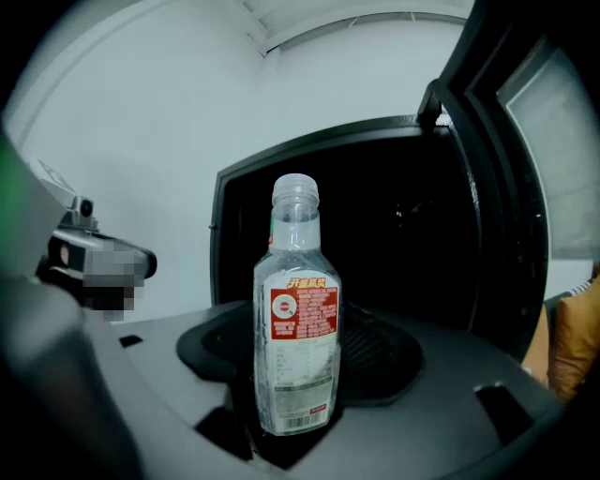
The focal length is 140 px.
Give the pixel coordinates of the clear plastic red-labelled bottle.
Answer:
(296, 315)

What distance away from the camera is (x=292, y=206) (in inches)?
3.86

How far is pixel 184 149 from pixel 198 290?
1.870 ft

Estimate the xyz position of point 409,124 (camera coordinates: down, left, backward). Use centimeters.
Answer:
(-12.3, -12.0, -10.8)

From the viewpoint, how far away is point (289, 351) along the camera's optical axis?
6.7 centimetres

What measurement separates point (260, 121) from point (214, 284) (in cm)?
86.5

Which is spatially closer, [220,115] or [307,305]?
[307,305]

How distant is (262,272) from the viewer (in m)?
0.085

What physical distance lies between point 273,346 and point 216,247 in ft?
0.697

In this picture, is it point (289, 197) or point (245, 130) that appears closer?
point (289, 197)

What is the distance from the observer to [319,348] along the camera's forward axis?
0.236 ft

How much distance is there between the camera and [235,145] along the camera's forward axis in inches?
25.29

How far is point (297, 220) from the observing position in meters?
0.096

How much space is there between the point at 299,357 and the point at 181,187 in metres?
0.647

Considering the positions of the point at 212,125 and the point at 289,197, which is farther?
the point at 212,125

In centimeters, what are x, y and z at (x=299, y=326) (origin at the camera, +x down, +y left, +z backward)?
(5.0, 0.0, -7.0)

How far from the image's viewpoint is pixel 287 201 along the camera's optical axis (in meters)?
0.099

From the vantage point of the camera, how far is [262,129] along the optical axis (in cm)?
64.4
